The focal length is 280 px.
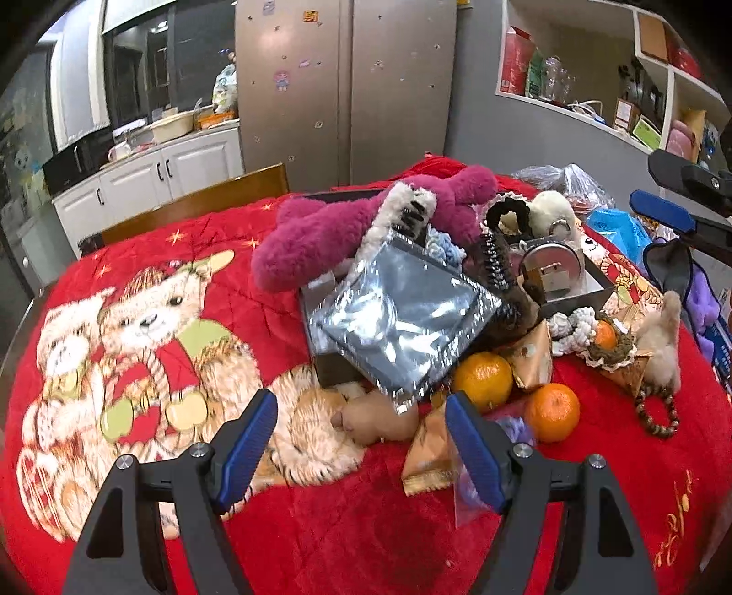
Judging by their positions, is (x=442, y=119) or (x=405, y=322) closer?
(x=405, y=322)

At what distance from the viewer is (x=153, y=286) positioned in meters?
0.238

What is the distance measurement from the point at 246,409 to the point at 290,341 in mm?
106

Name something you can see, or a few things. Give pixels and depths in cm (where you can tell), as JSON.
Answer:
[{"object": "red bear blanket", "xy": [139, 242], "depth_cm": 30.0}, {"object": "beige plush", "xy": [380, 417], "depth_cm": 13.8}, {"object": "bead bracelet", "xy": [659, 412]}, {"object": "silvery bag", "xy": [403, 316], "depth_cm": 14.0}, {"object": "fridge", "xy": [343, 83], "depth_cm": 80.3}]

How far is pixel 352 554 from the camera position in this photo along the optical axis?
4.12 inches

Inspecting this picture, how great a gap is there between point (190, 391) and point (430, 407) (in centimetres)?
16.2

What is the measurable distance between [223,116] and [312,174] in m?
0.732

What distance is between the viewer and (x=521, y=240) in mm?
215

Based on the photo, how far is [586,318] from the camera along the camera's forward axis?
0.176 meters

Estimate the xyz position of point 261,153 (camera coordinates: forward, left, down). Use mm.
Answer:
(925, 388, -642)

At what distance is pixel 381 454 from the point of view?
5.76 inches

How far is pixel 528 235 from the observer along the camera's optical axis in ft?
0.772

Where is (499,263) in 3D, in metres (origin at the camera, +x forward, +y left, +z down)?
(0.171, -0.093, -0.035)

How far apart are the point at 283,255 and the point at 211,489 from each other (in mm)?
125

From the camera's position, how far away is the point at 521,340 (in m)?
0.171

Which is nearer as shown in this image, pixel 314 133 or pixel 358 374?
pixel 358 374

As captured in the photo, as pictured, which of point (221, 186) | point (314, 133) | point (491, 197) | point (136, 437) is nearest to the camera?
point (136, 437)

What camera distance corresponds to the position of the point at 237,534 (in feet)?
0.346
